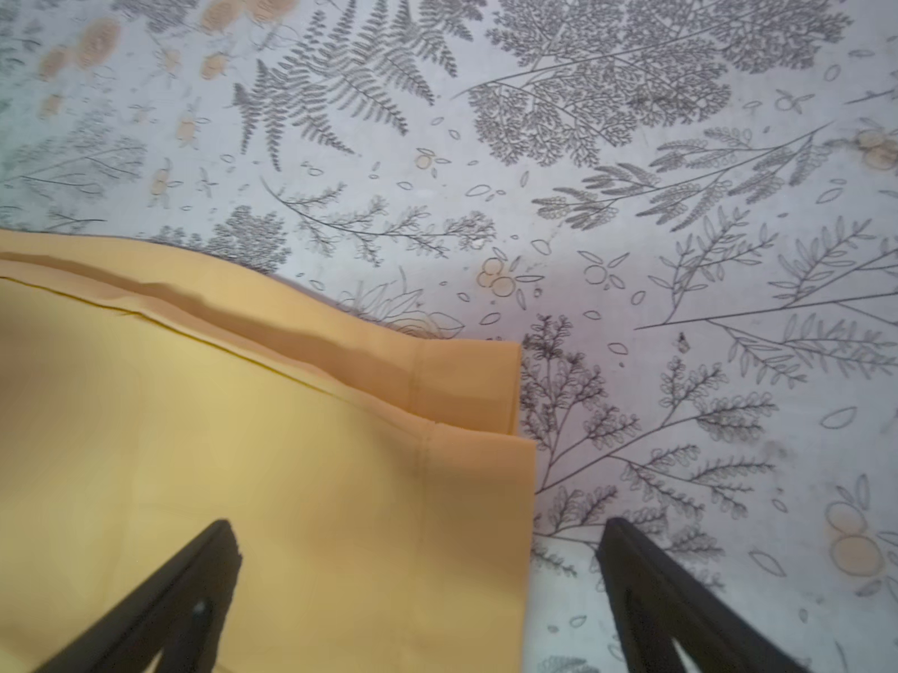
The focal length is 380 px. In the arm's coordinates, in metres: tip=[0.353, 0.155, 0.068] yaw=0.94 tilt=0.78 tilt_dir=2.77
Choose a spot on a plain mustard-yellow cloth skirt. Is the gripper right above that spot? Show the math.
Plain mustard-yellow cloth skirt: at (124, 391)
Spot straight below the gripper: (456, 510)
Offset right in the picture ≈ -0.158 m
Offset up in the picture ≈ 0.045 m
Picture right, in the arm's axes = (cos(yaw), sin(yaw)) = (cos(0.94), sin(0.94)) = (0.590, 0.808)
Picture up, in the arm's axes = (-sin(yaw), cos(yaw)) = (-0.808, 0.590)
Move = offset right × picture right + offset up × picture up = -0.158 × (0.590, 0.808) + 0.045 × (-0.808, 0.590) = (-0.130, -0.101) m
New position = tip + move = (0.353, 0.155) + (-0.130, -0.101) = (0.223, 0.054) m
Length of the move = √((-0.130)² + (-0.101)²) = 0.165 m
Lined up (within 0.02 m)? 0.165 ≥ 0.02, so no
